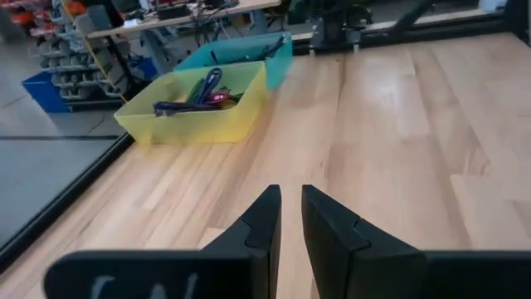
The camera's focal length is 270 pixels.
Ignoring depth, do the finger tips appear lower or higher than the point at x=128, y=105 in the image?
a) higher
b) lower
b

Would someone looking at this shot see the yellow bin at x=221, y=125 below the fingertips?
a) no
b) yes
a

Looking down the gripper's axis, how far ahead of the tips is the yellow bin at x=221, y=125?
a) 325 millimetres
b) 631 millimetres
a

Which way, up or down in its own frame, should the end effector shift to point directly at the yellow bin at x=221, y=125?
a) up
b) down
b

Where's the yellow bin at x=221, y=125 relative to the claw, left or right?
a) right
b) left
b

